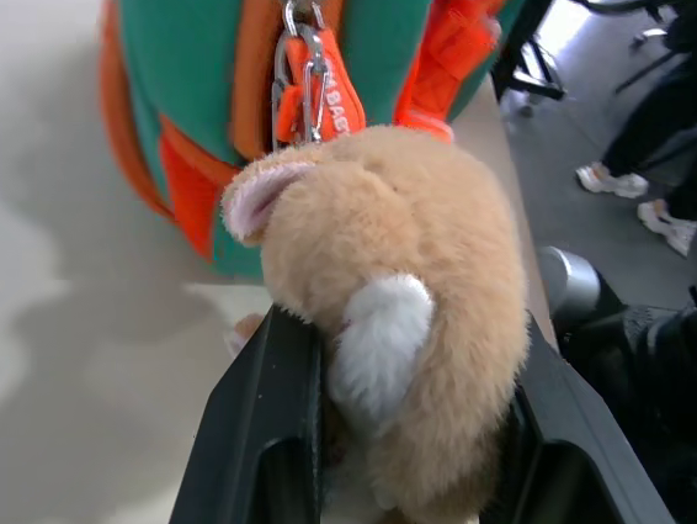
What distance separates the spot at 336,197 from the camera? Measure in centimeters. 6.7 cm
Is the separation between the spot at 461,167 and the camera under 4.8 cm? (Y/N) N
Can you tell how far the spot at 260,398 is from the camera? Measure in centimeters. 6.1 cm
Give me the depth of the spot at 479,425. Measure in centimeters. 6.1 cm
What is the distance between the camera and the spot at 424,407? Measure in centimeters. 6.2 cm
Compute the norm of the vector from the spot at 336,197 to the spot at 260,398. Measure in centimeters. 2.8 cm
